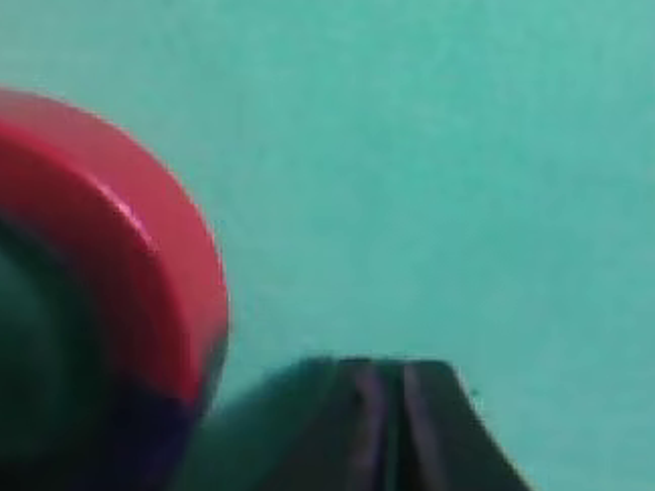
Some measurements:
> Is it the case that pixel (516, 487) lies farther from the camera than pixel (599, 112)?
No.
> Distance of pixel (516, 487) relative to pixel (211, 136)? Roughly is fine. Use a full sentence.
In the real scene, pixel (211, 136) and pixel (516, 487) are separated by 5cm, point to point.
> What is the distance between pixel (504, 89) and pixel (647, 399), measured point to point? Roughly is fine. Use a full sentence.
The distance separating pixel (504, 89) and pixel (647, 399) is roughly 4cm.
> What depth would a depth sensor at the camera report for pixel (504, 89)? Roughly is fine. Use a full sentence.
The camera is separated from pixel (504, 89) by 11cm.
> What's the z-distance of pixel (211, 136) from the camera? Roughly is fine. Use a full sentence.
The depth at pixel (211, 136) is 11cm.
> how far away is pixel (184, 162) from pixel (599, 112)
Roughly is fine. Use a full sentence.
The vector from pixel (599, 112) to pixel (184, 162) has a length of 5cm.
